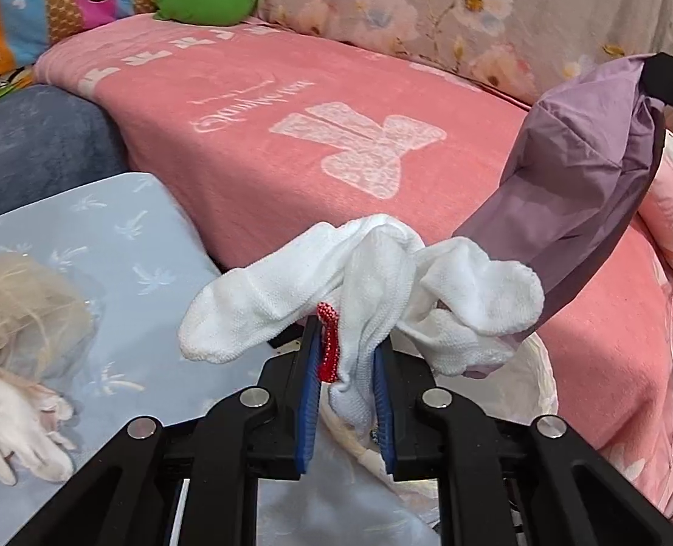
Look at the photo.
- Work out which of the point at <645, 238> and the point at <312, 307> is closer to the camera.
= point at <312, 307>
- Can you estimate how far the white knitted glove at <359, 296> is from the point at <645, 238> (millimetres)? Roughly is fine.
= 696
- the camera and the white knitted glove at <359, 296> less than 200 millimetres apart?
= yes
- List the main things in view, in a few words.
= White knitted item, gripper, pink blanket, light blue fabric, purple sleeve, white gloves, clear plastic bag.
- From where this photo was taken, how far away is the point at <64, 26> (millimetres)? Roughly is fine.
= 648
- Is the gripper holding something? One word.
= Yes
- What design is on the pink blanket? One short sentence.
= It has pale bow shapes and some lettering.
